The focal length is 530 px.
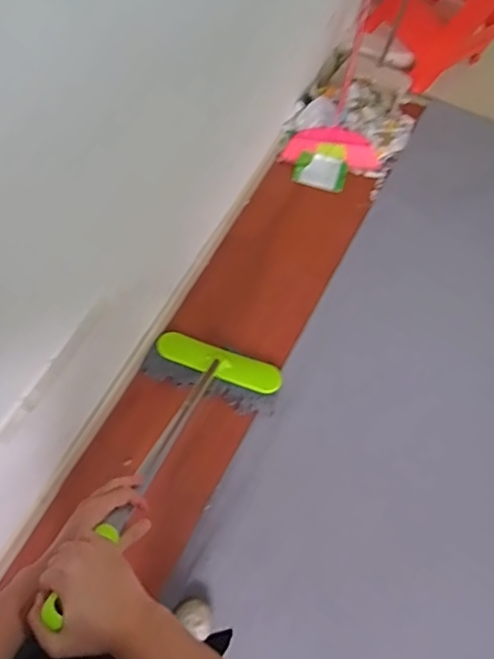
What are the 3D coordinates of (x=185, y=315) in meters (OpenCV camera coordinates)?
(-0.206, -0.053, 1.725)

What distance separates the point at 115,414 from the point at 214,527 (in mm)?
413

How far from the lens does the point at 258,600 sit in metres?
1.567

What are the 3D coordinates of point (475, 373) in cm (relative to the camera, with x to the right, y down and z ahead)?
(71.4, 12.7, 182.0)

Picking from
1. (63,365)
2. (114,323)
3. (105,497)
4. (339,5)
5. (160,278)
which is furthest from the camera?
(339,5)

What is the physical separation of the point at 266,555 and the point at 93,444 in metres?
0.581

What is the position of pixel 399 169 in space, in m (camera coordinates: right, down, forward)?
(0.524, -0.565, 1.881)

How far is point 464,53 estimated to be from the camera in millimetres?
1799

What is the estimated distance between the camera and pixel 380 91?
75.23 inches

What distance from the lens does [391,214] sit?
1.910 m

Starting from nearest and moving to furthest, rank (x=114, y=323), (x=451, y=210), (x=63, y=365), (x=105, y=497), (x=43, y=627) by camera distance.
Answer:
(x=43, y=627), (x=105, y=497), (x=63, y=365), (x=114, y=323), (x=451, y=210)

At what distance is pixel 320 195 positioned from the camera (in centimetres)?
179.6

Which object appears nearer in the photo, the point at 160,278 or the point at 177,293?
the point at 160,278

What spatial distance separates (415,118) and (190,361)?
1204mm

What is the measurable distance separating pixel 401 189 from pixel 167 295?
933 millimetres

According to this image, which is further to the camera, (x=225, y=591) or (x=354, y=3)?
(x=354, y=3)

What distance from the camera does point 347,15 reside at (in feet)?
5.647

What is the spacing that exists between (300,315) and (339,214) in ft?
1.208

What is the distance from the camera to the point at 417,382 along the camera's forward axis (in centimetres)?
185.4

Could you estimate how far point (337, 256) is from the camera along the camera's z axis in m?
1.741

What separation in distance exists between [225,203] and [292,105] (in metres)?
0.413

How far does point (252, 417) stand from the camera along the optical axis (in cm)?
156.1

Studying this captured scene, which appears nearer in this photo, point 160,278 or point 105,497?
point 105,497
